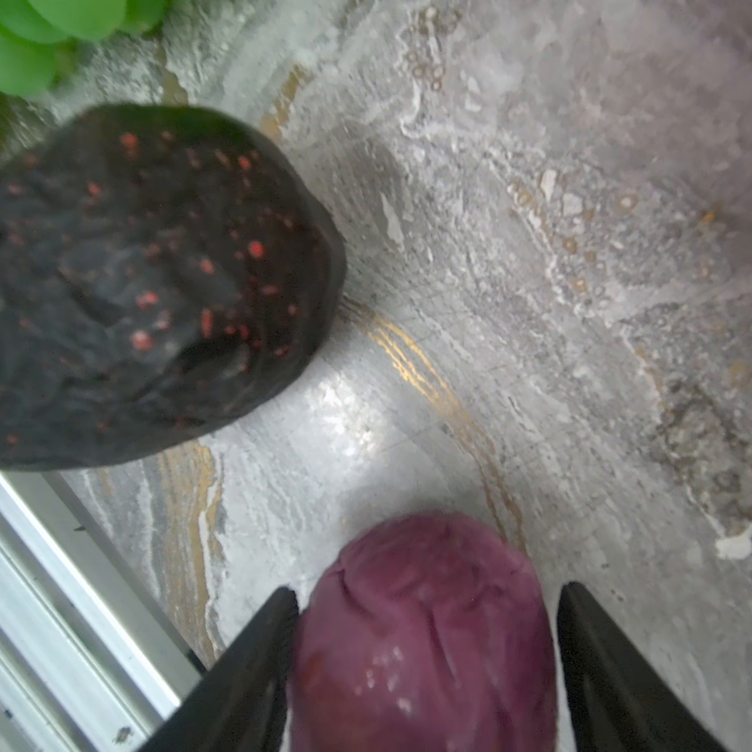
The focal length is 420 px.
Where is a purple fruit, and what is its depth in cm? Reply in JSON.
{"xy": [425, 640], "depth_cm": 7.2}
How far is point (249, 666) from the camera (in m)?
0.071
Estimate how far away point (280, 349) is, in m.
0.072
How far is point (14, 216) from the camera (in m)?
0.060
